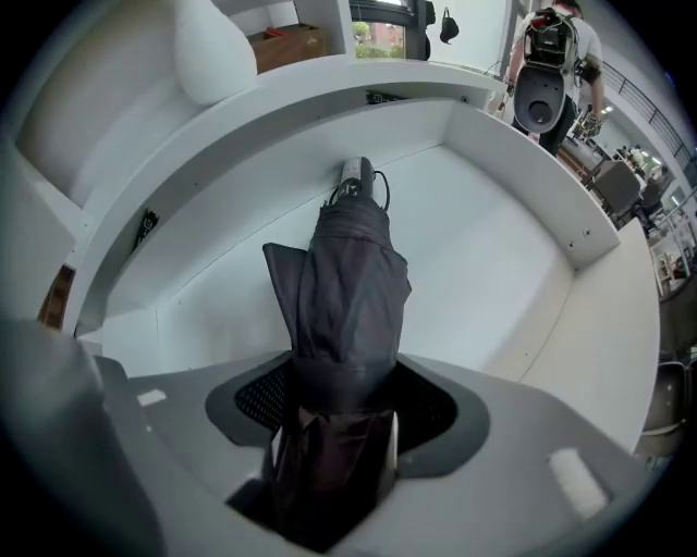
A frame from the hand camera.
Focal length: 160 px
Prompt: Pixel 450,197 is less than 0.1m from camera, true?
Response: no

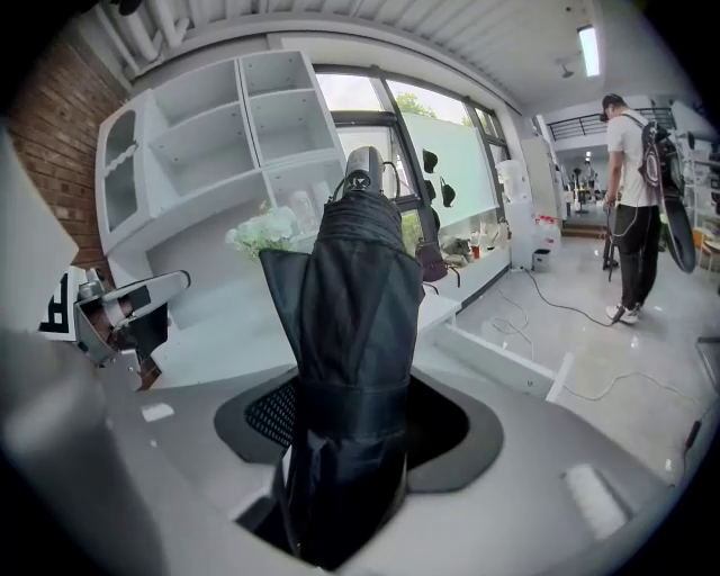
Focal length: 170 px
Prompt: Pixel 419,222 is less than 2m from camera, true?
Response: yes

